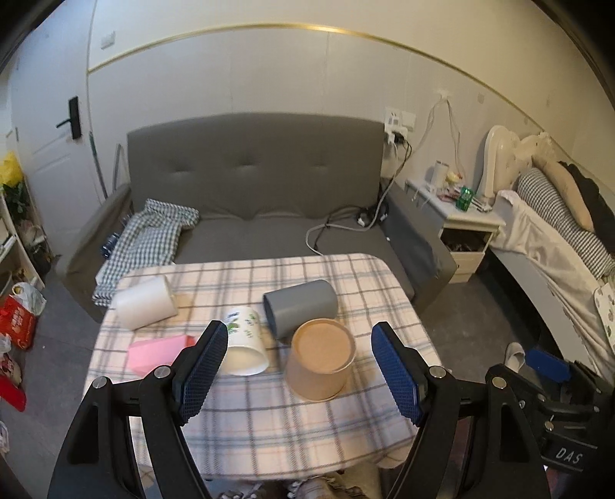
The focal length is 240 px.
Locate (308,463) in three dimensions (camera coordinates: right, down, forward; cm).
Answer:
(1.1, 24.3, 21.0)

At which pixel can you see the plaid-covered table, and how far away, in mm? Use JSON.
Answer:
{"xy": [268, 422], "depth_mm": 251}

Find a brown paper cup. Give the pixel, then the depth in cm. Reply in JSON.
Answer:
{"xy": [321, 359], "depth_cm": 24.6}

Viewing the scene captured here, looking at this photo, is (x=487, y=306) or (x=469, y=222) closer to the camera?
(x=469, y=222)

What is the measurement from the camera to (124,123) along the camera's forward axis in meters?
0.758

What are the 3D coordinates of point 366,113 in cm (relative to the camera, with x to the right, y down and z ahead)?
(30.9, -68.6, 89.8)

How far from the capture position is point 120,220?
845 millimetres

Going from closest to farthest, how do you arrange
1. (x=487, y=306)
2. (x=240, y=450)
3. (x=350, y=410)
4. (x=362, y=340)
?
(x=240, y=450) < (x=350, y=410) < (x=362, y=340) < (x=487, y=306)

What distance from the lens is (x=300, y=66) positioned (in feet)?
2.435

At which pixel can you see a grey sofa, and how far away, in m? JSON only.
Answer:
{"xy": [261, 192], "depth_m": 0.963}

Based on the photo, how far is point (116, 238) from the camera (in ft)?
2.454

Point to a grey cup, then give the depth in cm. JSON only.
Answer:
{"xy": [301, 305], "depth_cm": 32.9}

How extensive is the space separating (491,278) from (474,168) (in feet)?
2.501

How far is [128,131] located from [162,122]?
0.200 m

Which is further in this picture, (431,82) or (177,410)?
(431,82)

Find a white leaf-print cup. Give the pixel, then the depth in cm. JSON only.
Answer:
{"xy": [245, 342], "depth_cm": 27.2}

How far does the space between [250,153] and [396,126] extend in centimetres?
69.2

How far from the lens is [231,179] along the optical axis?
0.920 meters

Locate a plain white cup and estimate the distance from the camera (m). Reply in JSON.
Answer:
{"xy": [143, 303], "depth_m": 0.309}

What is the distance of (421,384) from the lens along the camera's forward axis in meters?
0.065

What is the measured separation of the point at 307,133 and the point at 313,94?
0.678 feet

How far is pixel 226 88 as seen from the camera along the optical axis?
773 millimetres

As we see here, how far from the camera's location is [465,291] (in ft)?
3.775
